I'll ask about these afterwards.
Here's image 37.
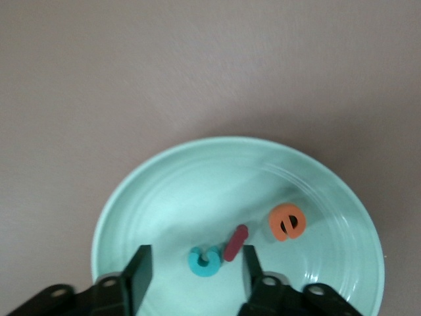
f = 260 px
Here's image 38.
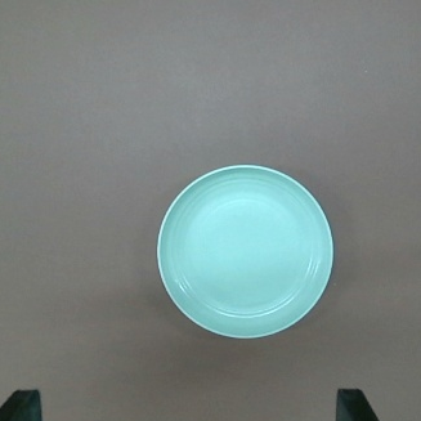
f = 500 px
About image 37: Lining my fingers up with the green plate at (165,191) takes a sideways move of 0.024 metres to the left.
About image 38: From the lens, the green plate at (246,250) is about 0.581 metres away.
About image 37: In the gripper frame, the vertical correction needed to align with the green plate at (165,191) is 0.039 metres up.
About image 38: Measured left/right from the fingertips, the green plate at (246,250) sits 0.038 metres to the right.
